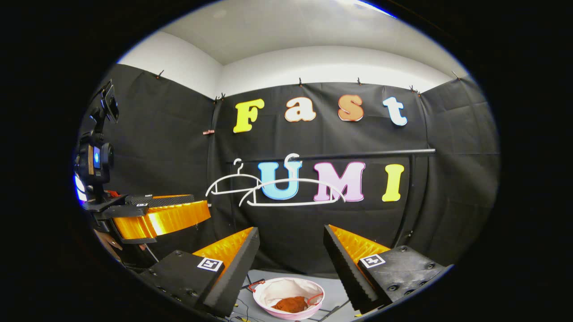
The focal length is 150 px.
(1) In the actual world, the spot at (374, 257) is how far from the spot at (295, 68)? Tell me briefly.
Solution: 200.0 centimeters
(2) Of the spot at (298, 57) and the spot at (352, 228), which has the smaller depth? Tell me briefly.
Solution: Looks like the spot at (352, 228).
(3) Looking at this photo, what's the depth of the spot at (374, 257)? Answer in a sentence.
Solution: Its depth is about 6.2 centimeters.
